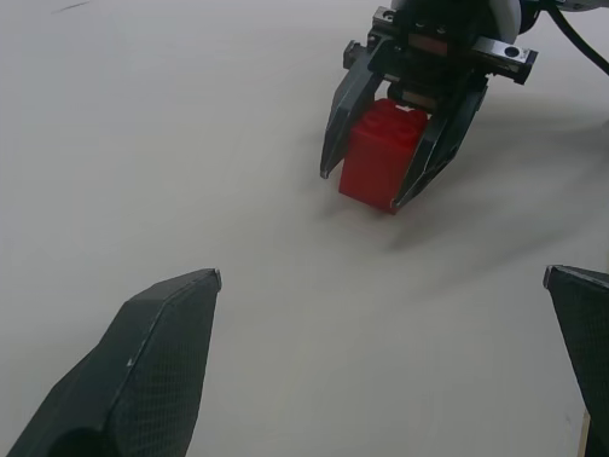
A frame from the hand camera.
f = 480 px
What's the camera depth reading for the red cube at (383, 161)? (in cm)
21.3

So is the spot at pixel (393, 152) further from the camera than 40cm, would you say?
No

does the spot at pixel (453, 140) exceed 32cm in distance from the camera
No

Between the spot at pixel (340, 203) and the spot at pixel (162, 452), which is at greater depth?
spot at pixel (340, 203)

For the log: distance between the spot at pixel (393, 152) and the red cube at (383, 161)? (in cm)
0.6

depth of the spot at pixel (417, 79)
(in cm)
22.4

Tell me the distance between the camera and the spot at pixel (503, 261). (in cm)
20.7

depth of the spot at pixel (335, 138)
(in cm)
21.5

